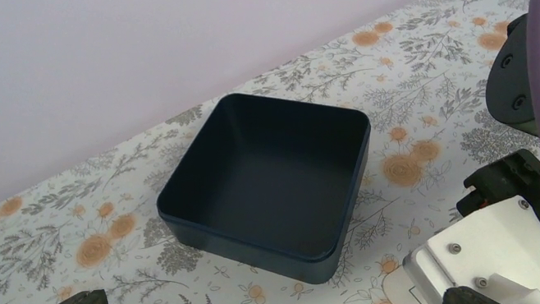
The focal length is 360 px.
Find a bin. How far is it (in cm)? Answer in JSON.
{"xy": [245, 251], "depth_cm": 33.1}
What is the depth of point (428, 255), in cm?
19.0
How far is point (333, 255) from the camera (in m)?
0.308
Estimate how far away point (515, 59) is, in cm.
15.4
